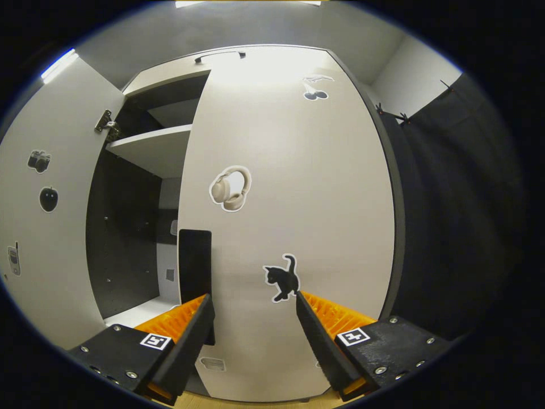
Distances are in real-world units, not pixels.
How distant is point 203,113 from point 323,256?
261mm

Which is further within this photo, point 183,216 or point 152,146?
point 152,146

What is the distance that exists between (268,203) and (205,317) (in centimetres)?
13.8

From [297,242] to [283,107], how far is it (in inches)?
7.78

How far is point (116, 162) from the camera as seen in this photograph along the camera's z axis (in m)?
0.28

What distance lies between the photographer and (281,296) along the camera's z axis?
17.1 centimetres

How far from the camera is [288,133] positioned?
0.21 m

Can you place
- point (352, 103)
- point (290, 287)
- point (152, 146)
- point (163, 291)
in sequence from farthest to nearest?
1. point (163, 291)
2. point (152, 146)
3. point (352, 103)
4. point (290, 287)

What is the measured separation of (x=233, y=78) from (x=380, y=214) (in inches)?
12.78

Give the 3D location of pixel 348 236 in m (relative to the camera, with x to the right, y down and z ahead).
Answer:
(0.084, 0.039, 0.183)

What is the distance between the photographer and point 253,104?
8.59 inches

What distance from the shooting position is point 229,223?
0.18m

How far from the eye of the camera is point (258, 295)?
0.561ft

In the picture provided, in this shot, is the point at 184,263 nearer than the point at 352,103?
Yes

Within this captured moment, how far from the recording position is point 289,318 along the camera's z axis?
166mm

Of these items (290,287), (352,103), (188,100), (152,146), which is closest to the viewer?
(290,287)

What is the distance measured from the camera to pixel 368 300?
169 millimetres

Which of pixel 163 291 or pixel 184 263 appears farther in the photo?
pixel 163 291

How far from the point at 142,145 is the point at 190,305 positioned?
0.33 m

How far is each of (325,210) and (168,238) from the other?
0.49 m

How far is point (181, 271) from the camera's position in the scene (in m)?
0.14

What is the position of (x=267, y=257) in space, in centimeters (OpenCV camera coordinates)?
(-0.5, 6.1, 17.9)

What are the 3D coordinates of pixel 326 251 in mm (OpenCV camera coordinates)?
(59, 55, 181)
